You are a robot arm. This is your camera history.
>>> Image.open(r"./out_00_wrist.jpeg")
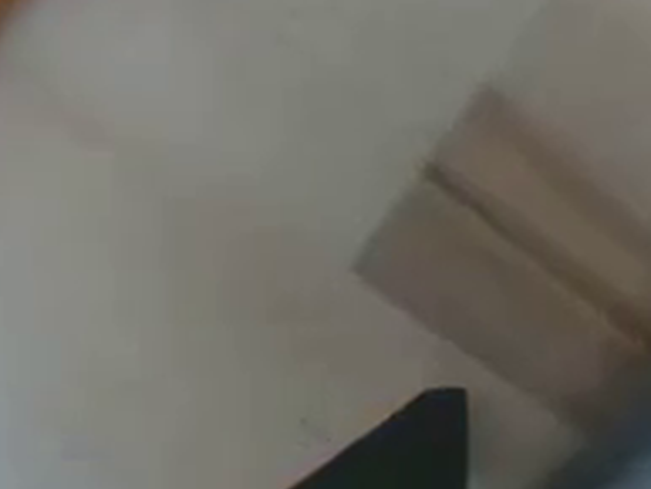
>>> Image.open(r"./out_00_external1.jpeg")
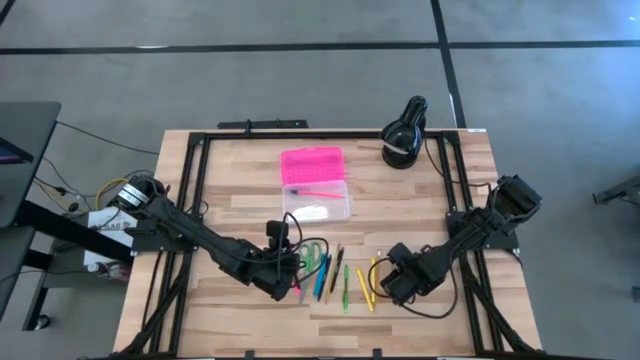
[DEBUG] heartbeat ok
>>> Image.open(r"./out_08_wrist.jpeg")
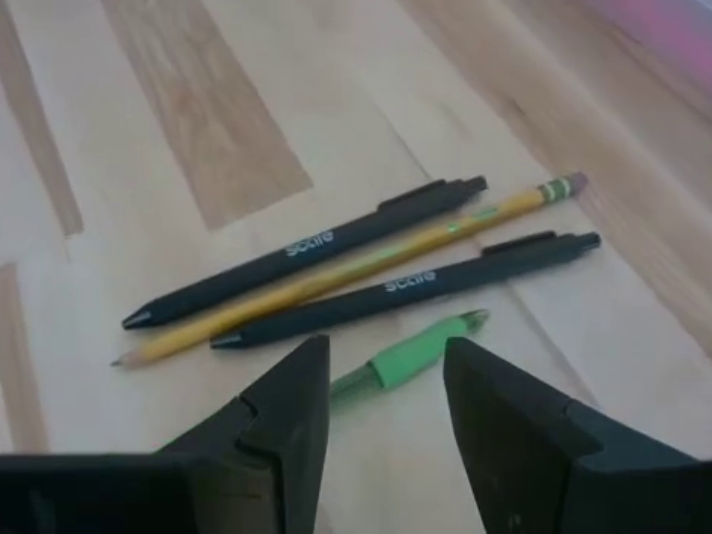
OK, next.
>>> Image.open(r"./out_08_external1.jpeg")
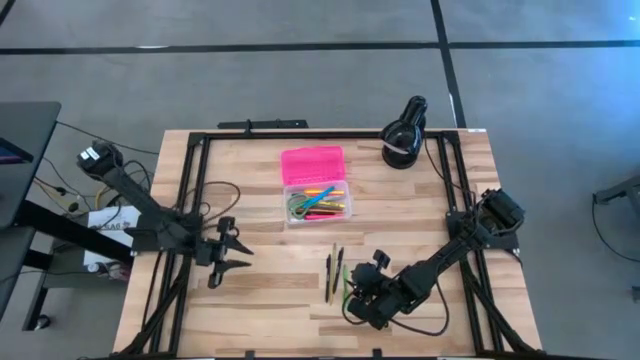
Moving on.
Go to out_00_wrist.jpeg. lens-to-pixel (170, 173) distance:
11 cm
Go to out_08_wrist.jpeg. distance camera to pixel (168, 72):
23 cm
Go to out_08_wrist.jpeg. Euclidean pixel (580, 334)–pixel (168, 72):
21 cm
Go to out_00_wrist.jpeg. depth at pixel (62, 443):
12 cm
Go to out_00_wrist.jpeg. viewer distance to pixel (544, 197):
10 cm
